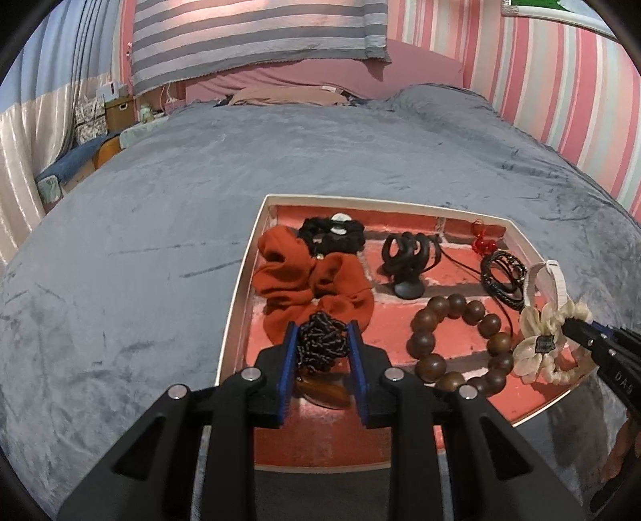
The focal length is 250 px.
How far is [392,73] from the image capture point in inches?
49.34

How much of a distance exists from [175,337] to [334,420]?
0.408ft

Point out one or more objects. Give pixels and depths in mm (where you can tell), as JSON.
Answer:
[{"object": "striped pillow", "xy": [256, 31]}, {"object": "brown pendant", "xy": [327, 391], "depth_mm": 132}, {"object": "white tray", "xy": [240, 280], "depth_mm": 159}, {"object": "orange scrunchie", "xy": [308, 284], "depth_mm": 158}, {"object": "grey blanket-covered bed", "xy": [160, 200], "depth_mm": 299}, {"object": "wooden bead bracelet", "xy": [460, 341]}]

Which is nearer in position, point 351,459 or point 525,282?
point 351,459

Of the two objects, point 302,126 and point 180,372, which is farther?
point 302,126

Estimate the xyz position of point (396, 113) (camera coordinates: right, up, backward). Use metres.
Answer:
(0.418, 0.827, -1.139)

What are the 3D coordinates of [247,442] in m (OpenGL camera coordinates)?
(-0.018, -0.045, -0.048)

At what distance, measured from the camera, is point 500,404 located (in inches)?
4.94

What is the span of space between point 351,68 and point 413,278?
1.63 m

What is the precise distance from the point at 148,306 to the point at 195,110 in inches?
46.22

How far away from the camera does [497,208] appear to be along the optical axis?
0.38 metres

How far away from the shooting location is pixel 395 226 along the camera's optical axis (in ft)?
0.90

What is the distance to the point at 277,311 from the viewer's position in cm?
15.7

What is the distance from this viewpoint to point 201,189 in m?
0.32

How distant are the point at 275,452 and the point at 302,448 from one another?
1.5cm

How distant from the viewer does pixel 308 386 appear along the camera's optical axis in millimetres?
133

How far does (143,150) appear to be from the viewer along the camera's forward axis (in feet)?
1.66
